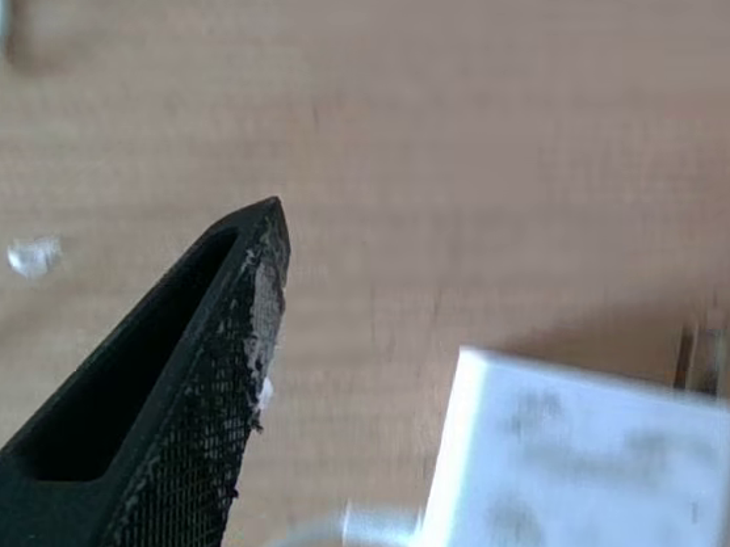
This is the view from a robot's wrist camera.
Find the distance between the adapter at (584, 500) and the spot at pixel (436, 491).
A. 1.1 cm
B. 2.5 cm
B
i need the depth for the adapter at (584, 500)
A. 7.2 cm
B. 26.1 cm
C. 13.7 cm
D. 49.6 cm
C
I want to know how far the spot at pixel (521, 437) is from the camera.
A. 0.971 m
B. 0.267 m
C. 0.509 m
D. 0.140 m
D
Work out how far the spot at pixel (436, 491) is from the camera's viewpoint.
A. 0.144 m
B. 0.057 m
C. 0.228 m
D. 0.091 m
A
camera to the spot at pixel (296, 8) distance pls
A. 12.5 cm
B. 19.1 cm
B
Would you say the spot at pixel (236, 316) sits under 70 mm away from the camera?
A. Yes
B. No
B
